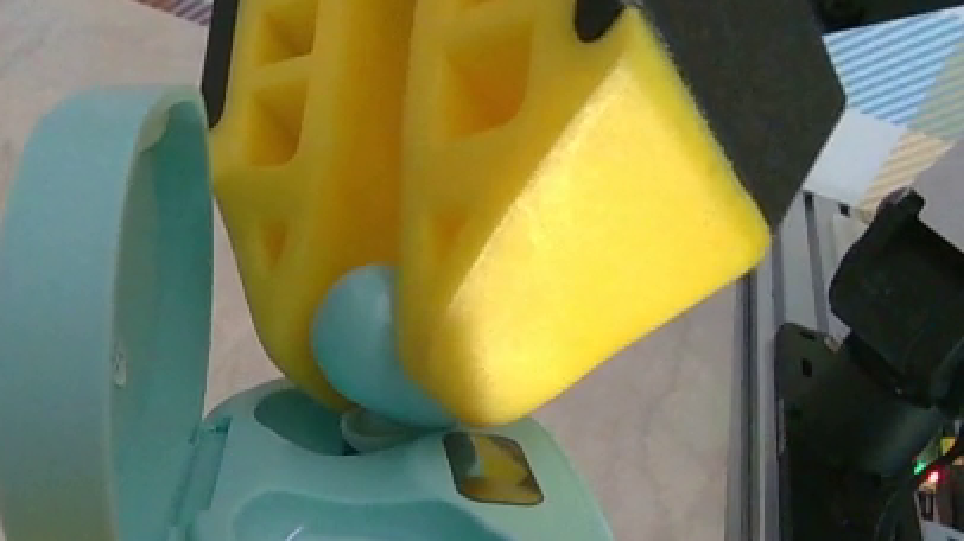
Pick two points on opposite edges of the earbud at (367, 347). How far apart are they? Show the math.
True span: about 1.5 cm
Edge pixels: (339, 281), (400, 422)
Apparent span = sqrt((400 - 339)^2 + (422 - 281)^2) = 154 px
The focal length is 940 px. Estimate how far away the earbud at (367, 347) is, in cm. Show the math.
Distance from the camera = focal length * true span / apparent span = 940 * 1.5 / 154 = 9.2 cm
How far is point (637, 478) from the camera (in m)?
0.47
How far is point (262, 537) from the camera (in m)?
0.08
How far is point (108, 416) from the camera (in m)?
0.06
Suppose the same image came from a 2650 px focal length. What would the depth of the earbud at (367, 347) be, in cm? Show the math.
Distance from the camera = focal length * true span / apparent span = 2650 * 1.5 / 154 = 25.8 cm
